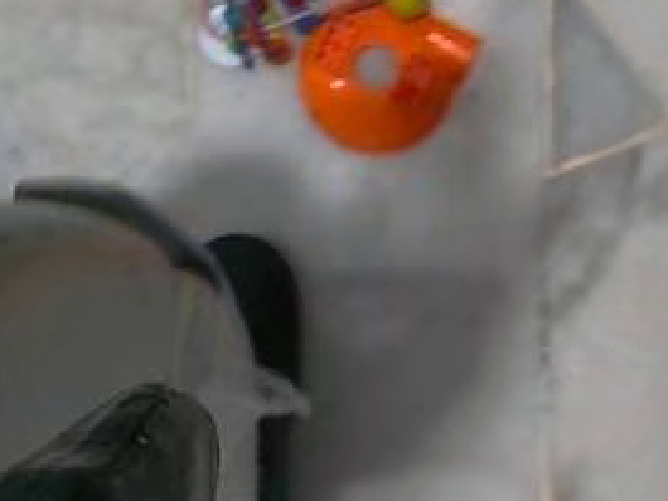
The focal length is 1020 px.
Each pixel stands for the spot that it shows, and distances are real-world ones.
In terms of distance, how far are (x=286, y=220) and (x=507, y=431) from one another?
0.607 feet

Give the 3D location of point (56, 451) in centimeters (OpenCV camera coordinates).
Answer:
(-2.2, 1.6, 8.2)

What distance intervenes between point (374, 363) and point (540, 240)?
125mm

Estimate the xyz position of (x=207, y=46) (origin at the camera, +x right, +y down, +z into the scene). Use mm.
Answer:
(-71, -116, 625)

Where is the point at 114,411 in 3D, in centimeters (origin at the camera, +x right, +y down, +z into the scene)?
(-1.9, 1.4, 9.3)

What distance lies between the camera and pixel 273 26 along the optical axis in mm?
614

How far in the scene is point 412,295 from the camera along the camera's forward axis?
0.620 meters

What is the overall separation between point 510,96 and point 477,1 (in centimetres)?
5.7

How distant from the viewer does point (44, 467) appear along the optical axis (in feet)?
0.257

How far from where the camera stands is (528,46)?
2.016ft

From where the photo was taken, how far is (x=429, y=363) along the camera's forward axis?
619 mm

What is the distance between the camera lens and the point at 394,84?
0.597m

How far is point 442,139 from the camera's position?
0.618 meters

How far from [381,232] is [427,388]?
98 mm

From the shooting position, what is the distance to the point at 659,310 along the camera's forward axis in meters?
0.611

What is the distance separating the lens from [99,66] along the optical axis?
63.4cm
